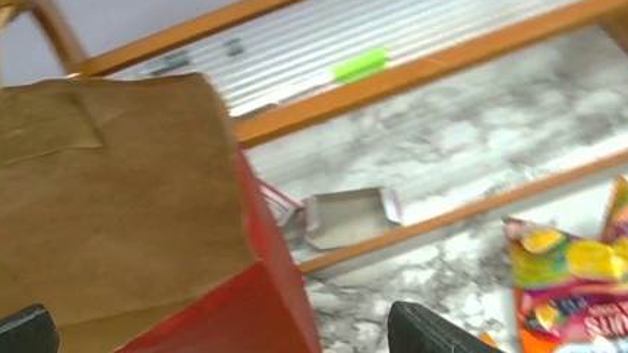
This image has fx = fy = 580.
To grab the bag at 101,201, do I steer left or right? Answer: Confirmed: left.
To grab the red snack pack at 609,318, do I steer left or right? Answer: Confirmed: right.
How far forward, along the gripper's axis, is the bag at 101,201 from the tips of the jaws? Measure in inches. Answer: Roughly 7.5 inches.
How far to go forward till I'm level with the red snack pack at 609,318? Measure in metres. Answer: Roughly 0.128 metres ahead of the tips.
